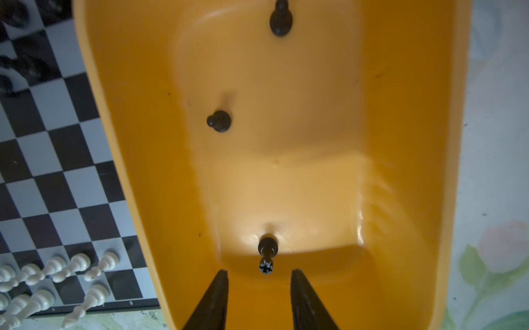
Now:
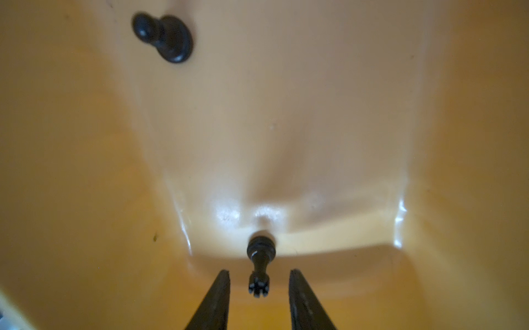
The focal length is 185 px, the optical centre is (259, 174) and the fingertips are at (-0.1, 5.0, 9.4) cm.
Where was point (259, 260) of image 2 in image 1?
[266, 251]
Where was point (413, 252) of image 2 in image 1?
[371, 248]
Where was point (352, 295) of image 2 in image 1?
[333, 283]
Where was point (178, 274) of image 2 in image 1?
[210, 261]
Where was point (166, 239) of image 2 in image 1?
[205, 236]
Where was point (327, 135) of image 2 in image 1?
[307, 172]
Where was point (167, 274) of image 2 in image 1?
[204, 261]
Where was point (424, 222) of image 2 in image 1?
[374, 226]
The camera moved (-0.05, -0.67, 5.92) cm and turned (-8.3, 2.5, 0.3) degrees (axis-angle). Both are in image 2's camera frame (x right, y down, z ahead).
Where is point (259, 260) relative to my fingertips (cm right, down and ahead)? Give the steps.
In image 1: (266, 251)
Lens distortion: small
Without the rotation = (266, 251) rotated by (8.3, -2.5, -0.3) degrees = (258, 221)
Disparity in y = 221 - 260 = -39 px
Pixels from centre = 221 - 174 = 47 px
Depth = (focal length * move down - pixels from centre * move ahead) / disparity = (185 * (-0.67) - 47 * 5.92) / (-39) = (-123.95 - 278.24) / (-39) = -402.19 / (-39) = 10.3 cm
Right of the camera: about 0.0 cm
Down from the camera: about 4.5 cm
From the fingertips = (right, down, depth) - fingertips = (0.0, 4.5, 10.3) - (-0.1, 5.0, 9.4) = (0.1, -0.5, 0.9) cm
Would closing now pinch that exact spot? maybe
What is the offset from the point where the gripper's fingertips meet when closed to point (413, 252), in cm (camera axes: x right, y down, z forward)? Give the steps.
In image 1: (371, 248)
Lens distortion: small
Without the rotation = (371, 248) rotated by (8.3, -2.5, -0.3) degrees = (356, 217)
Disparity in x = 356 - 413 = -57 px
Pixels from centre = 356 - 259 = 97 px
Depth = (focal length * move right - pixels from centre * move ahead) / disparity = (185 * (-0.05) - 97 * 5.92) / (-57) = (-9.25 - 574.24) / (-57) = -583.49 / (-57) = 10.2 cm
Right of the camera: about 8.5 cm
Down from the camera: about 4.0 cm
From the fingertips = (right, down, depth) - fingertips = (8.5, 4.0, 10.2) - (-0.1, 5.0, 9.4) = (8.6, -1.0, 0.8) cm
Would closing now pinch that exact spot? no
